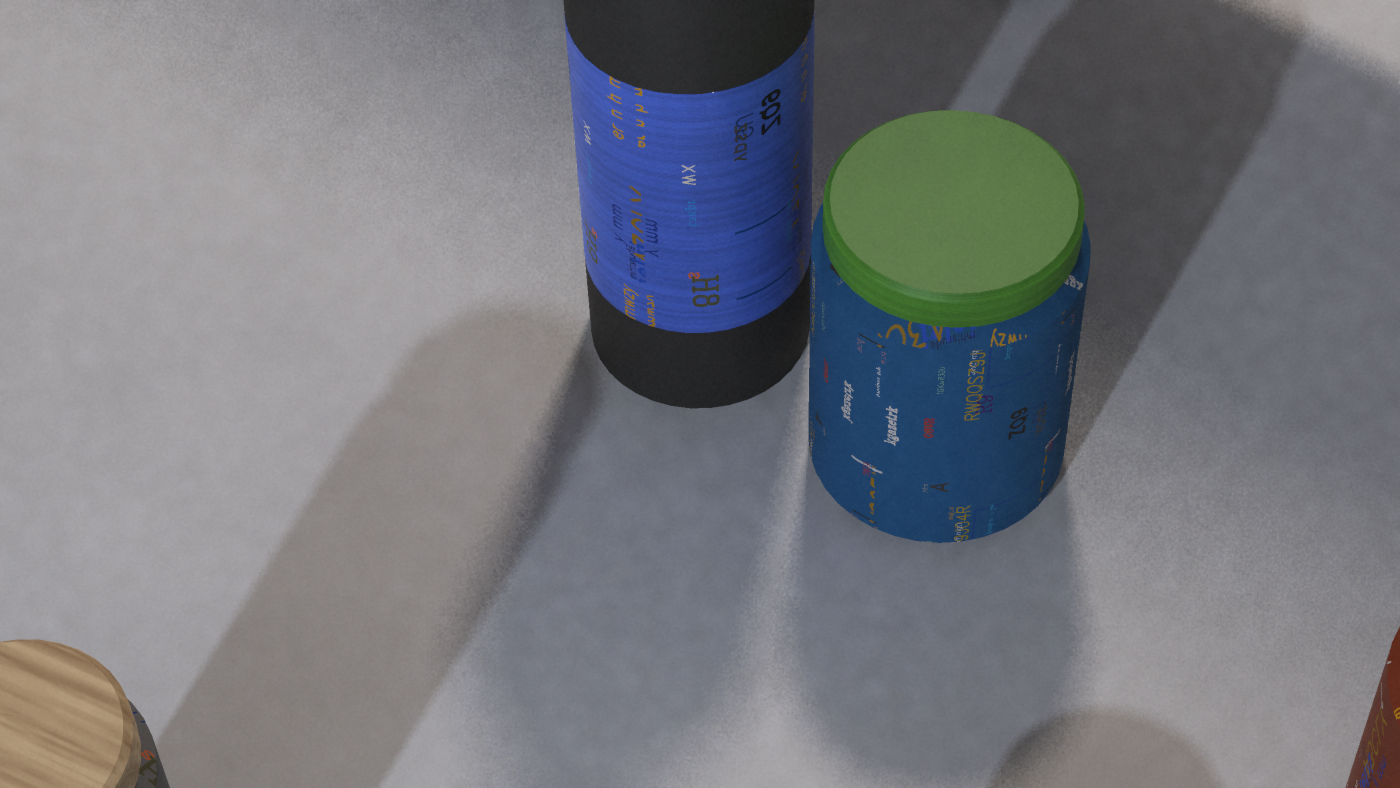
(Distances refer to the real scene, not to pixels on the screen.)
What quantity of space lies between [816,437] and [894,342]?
3.31 inches

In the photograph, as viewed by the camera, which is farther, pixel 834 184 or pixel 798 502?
pixel 798 502

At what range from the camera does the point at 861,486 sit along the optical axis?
0.87 m

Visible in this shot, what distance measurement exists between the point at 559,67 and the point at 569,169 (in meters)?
0.05

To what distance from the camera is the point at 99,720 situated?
2.214ft

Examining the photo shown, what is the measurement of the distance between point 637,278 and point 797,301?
6.1cm

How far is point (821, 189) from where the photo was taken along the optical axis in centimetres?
98.1

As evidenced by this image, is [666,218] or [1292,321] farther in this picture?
[1292,321]

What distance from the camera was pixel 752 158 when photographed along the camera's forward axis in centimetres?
83.0

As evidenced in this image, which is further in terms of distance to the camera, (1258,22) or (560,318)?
(1258,22)

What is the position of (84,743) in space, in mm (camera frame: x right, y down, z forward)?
(-152, 86, 671)

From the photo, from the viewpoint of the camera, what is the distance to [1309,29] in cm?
102.6

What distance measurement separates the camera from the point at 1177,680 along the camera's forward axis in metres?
0.85

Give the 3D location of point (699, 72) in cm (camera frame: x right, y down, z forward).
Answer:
(0.0, -9.4, 79.5)

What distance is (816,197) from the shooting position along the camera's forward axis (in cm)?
97.8

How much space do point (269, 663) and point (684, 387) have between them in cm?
16.6

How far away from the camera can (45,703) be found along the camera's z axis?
2.225 ft
